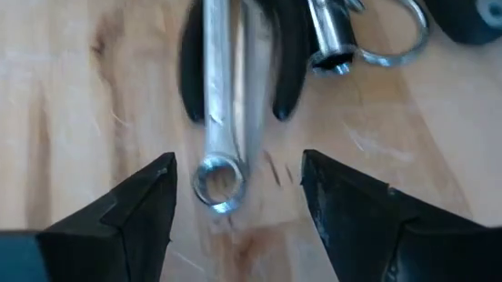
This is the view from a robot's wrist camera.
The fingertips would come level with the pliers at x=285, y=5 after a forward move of 0.030 m.
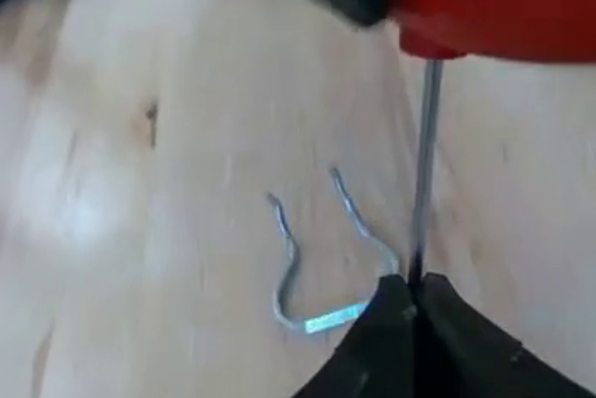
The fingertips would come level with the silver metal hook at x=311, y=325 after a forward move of 0.066 m.
